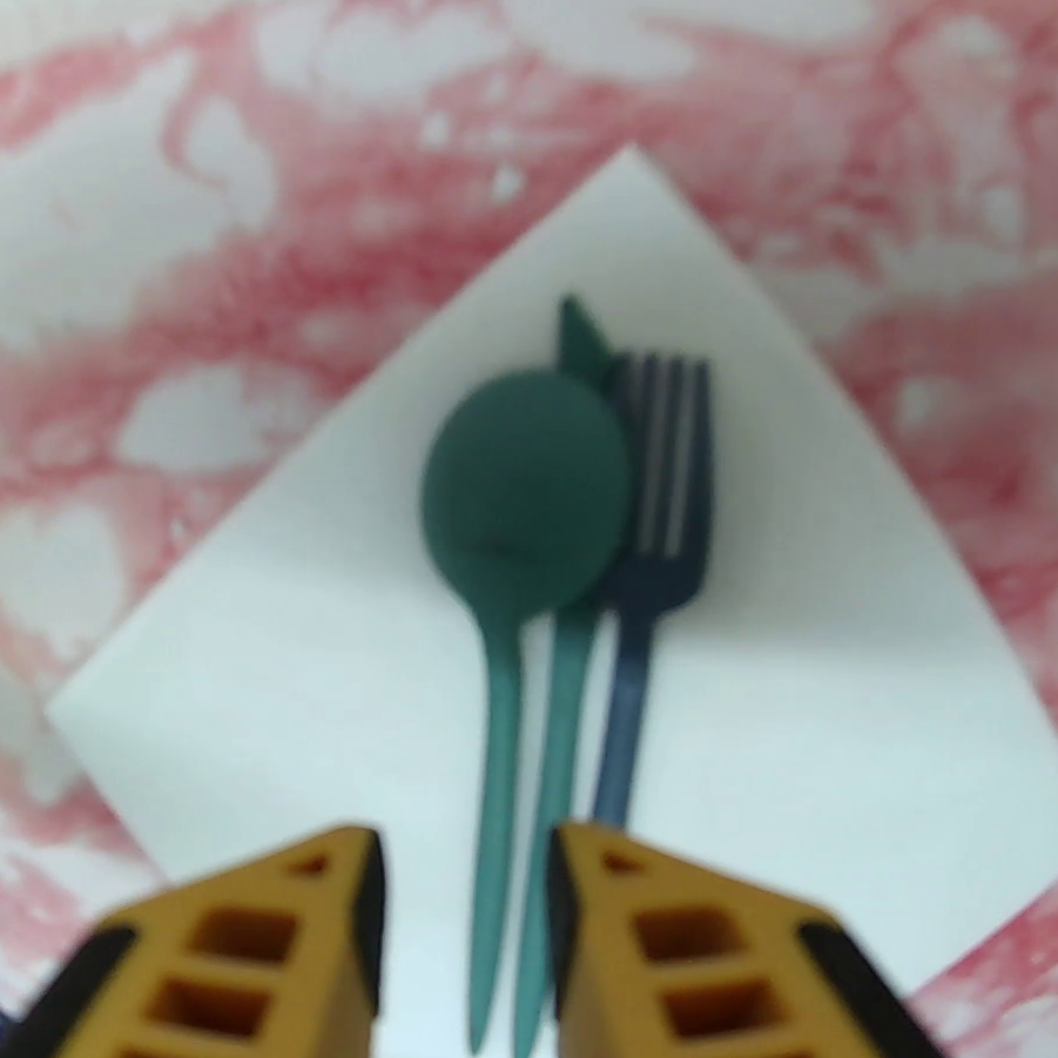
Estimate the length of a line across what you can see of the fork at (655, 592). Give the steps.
Real size: about 1.7 cm
Endpoints: (602, 588), (695, 595)
Apparent size = sqrt((695 - 602)^2 + (595 - 588)^2) = 93 px
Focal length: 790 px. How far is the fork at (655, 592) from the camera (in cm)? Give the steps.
Depth = focal length * real size / apparent size = 790 * 1.7 / 93 = 14.4 cm
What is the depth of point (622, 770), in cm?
14.8
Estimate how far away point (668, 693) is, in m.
0.148
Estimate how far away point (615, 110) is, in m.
0.140
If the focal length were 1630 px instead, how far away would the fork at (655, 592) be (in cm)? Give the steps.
Depth = focal length * real size / apparent size = 1630 * 1.7 / 93 = 29.8 cm
